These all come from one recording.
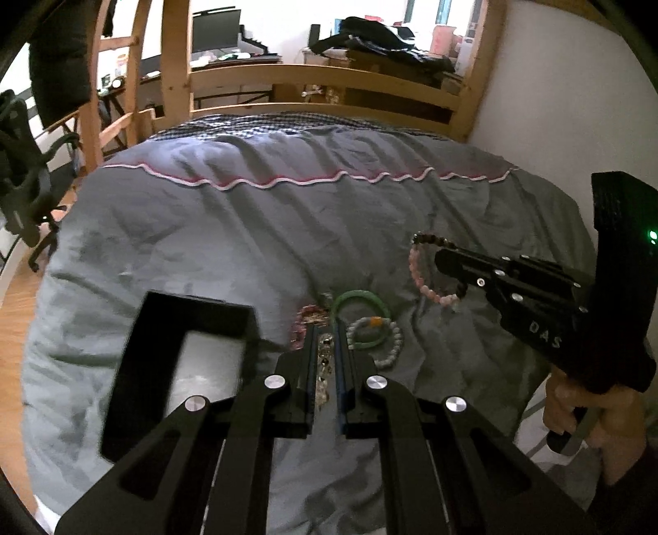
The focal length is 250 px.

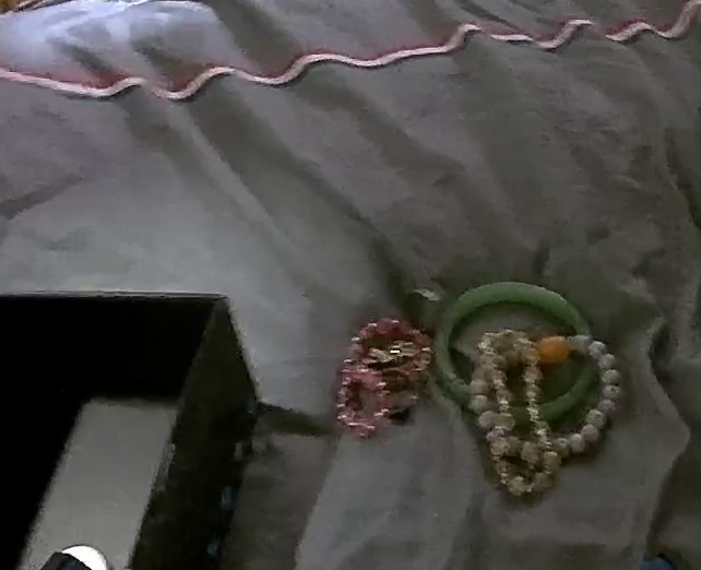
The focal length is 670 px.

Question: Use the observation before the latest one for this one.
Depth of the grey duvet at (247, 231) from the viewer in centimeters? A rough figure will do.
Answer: Around 33 centimeters.

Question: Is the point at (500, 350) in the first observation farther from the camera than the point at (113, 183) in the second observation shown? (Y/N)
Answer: N.

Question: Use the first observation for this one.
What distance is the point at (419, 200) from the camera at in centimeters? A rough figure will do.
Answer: Around 44 centimeters.

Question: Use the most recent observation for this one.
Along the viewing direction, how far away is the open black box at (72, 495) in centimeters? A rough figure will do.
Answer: Around 26 centimeters.

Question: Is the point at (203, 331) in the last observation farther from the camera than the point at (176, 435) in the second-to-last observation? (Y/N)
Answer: Y.

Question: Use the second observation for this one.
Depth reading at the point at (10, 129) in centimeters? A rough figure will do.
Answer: Around 37 centimeters.

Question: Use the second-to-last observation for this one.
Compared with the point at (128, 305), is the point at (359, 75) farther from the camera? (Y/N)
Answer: Y.

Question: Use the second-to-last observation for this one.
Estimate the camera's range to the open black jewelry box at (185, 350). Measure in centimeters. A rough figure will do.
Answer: Around 24 centimeters.

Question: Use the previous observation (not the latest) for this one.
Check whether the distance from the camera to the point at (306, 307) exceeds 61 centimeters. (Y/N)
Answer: N.

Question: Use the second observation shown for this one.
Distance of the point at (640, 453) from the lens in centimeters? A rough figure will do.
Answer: Around 25 centimeters.

